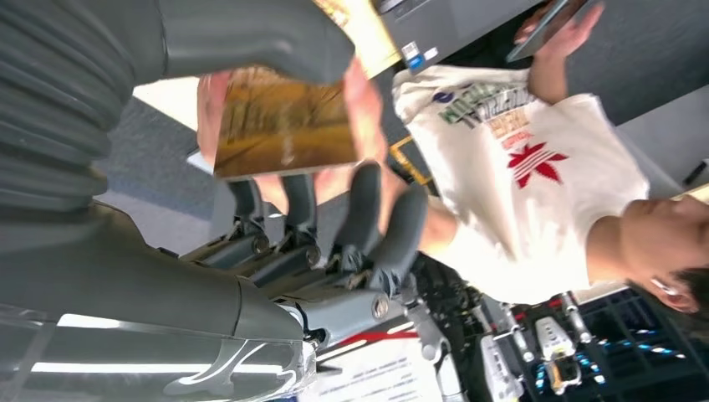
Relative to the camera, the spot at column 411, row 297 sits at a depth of 182 cm.
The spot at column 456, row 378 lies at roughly 159 cm from the camera.
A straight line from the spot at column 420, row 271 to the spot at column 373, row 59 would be 162 cm long.
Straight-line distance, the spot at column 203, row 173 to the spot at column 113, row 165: 38 cm.
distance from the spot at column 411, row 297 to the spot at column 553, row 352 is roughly 230 cm
